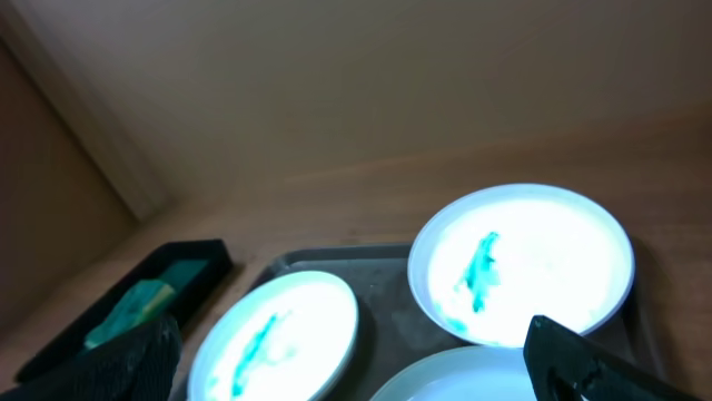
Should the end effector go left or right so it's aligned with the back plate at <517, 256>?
right

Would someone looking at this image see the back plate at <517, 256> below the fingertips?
no

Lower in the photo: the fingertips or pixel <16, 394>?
pixel <16, 394>

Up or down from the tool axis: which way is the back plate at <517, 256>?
down

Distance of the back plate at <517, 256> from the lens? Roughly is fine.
13 inches

